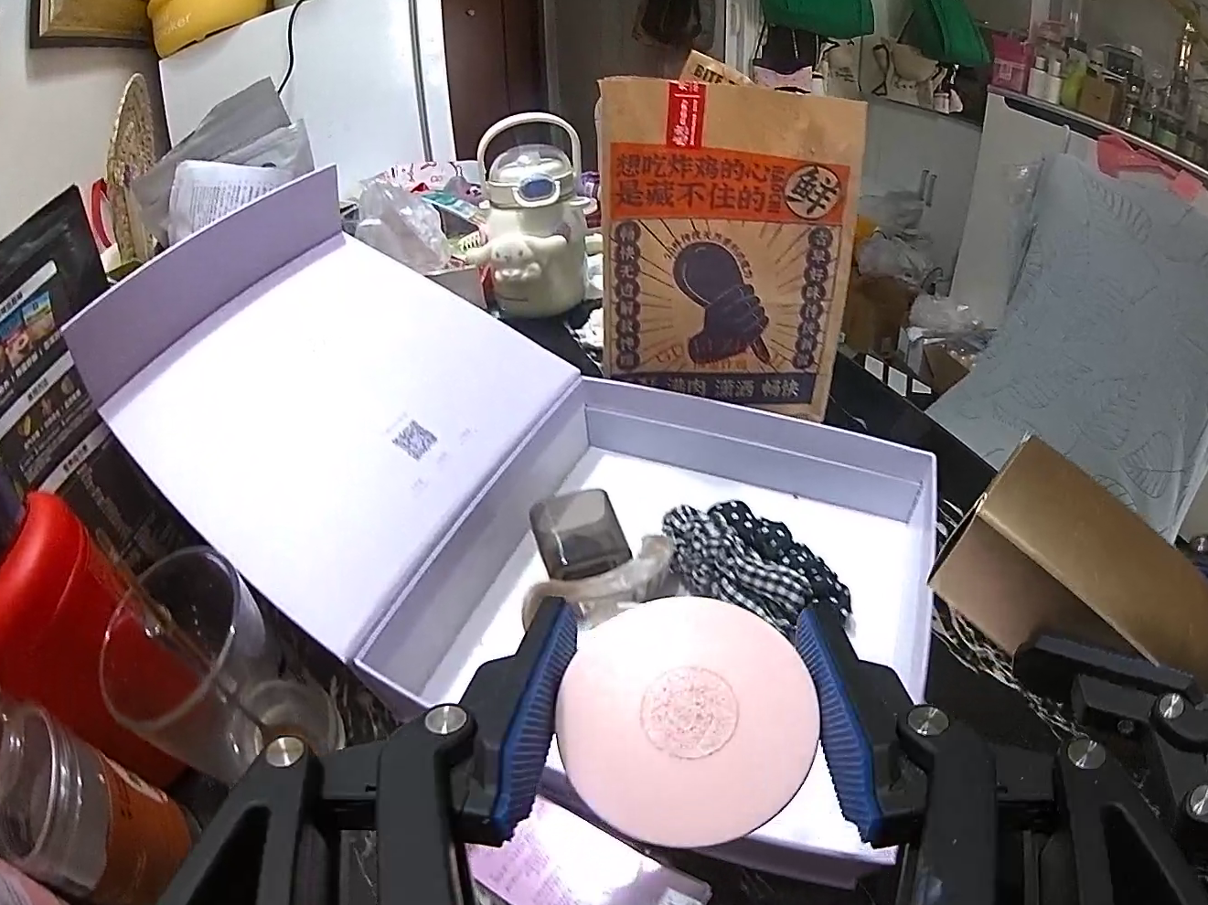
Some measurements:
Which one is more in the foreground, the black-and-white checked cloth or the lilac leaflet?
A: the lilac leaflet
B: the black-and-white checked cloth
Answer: A
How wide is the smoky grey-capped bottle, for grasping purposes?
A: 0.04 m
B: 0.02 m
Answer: A
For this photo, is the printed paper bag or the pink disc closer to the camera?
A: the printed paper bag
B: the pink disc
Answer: B
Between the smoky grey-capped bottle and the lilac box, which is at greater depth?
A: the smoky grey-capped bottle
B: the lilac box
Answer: B
